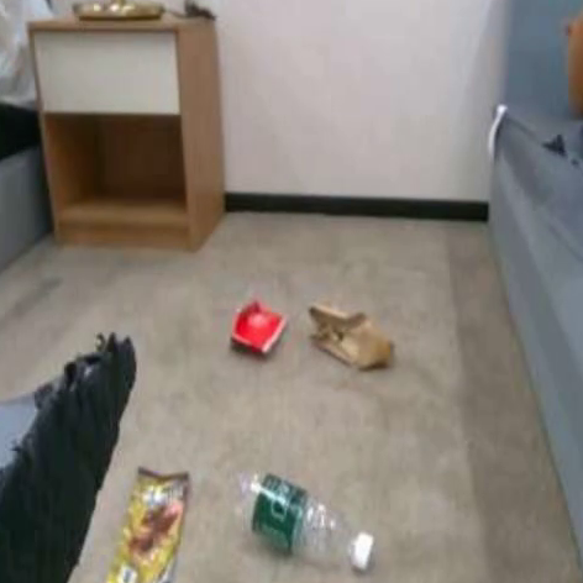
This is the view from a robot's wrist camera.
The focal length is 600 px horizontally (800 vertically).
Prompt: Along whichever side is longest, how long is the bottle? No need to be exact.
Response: 21 centimetres

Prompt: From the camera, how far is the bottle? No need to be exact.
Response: 74 centimetres

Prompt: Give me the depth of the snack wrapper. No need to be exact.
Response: 78 centimetres

